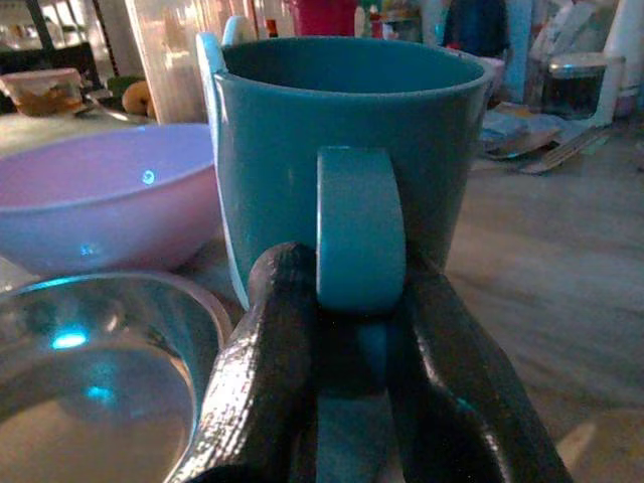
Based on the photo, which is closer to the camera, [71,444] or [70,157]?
[71,444]

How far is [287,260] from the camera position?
0.078m

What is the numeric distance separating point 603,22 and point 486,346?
19.31 inches

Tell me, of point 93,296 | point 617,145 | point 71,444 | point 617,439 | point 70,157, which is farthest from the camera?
point 617,145

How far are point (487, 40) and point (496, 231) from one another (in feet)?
1.222

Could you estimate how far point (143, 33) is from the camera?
1.544 feet

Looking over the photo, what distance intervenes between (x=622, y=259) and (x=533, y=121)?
223 mm

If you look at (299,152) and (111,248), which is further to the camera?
(111,248)

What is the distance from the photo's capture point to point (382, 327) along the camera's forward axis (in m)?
0.074

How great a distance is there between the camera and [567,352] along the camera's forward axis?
0.502 feet

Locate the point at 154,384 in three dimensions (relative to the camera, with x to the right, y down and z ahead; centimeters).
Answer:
(-6.4, 5.6, 15.5)

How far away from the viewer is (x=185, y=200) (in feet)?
0.614

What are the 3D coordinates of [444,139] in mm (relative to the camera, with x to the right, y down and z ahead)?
(29, -23, 98)

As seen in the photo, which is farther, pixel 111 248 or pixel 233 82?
pixel 111 248

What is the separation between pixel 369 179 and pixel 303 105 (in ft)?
0.072

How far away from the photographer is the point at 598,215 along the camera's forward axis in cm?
25.1

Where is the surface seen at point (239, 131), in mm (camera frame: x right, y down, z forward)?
(-19, -25, 97)

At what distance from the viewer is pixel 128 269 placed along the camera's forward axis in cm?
18.6

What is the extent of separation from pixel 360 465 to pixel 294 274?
0.059 m

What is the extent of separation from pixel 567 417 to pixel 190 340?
0.132 m

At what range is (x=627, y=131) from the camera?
0.383 meters

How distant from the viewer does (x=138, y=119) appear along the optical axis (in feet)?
1.917

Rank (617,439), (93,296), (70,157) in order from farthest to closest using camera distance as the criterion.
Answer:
(70,157) > (93,296) > (617,439)
